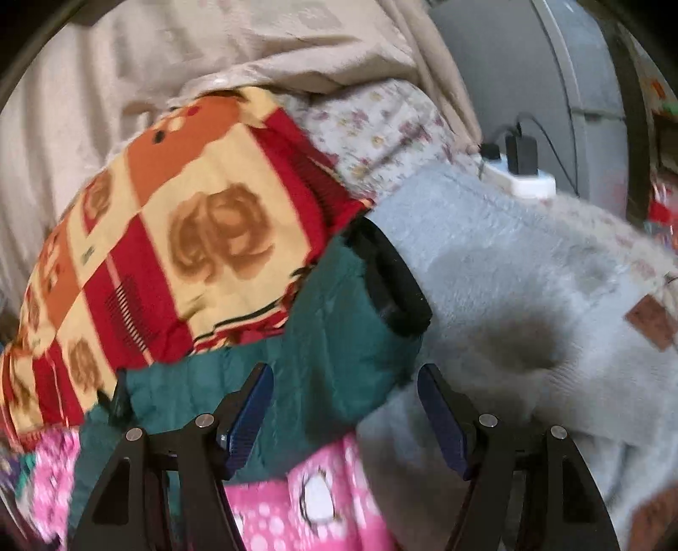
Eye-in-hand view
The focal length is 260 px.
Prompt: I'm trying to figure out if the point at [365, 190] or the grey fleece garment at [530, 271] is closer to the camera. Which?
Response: grey fleece garment at [530, 271]

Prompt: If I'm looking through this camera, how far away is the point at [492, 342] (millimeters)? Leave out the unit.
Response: 117

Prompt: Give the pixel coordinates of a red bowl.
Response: Red bowl not visible

